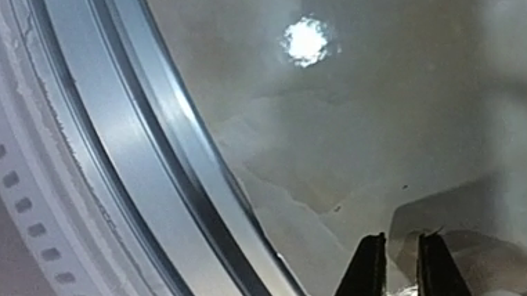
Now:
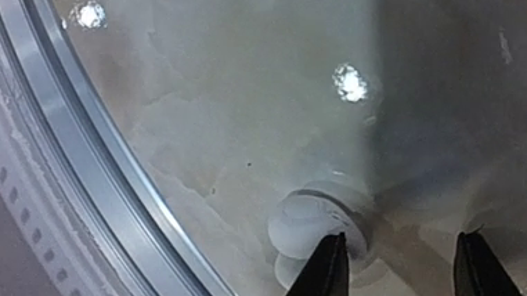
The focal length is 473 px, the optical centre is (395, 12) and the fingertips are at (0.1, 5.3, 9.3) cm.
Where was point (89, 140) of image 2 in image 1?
[143, 121]
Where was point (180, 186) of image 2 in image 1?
[285, 197]
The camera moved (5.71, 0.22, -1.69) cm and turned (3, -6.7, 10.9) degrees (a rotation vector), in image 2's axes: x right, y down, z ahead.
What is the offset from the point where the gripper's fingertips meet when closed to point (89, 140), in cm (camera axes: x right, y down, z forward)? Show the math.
In image 1: (143, 121)
Lens distortion: too large to triangulate
Depth ~ 13.3 cm
Right of the camera ~ -10.4 cm
Down from the camera ~ 4.3 cm
From the fingertips = (right, down, depth) - fingertips = (-10.4, 4.3, 13.3) - (0.1, 5.3, 9.3) = (-10.5, -1.0, 4.0) cm
Would the fingertips close on that exact spot? no
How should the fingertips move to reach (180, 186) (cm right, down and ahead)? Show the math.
In image 1: (285, 197)
Lens distortion: too large to triangulate
Depth ~ 12.0 cm
Right of the camera ~ -6.2 cm
Down from the camera ~ 5.0 cm
From the fingertips = (right, down, depth) - fingertips = (-6.2, 5.0, 12.0) - (0.1, 5.3, 9.3) = (-6.3, -0.3, 2.7) cm
Would the fingertips close on that exact spot? no
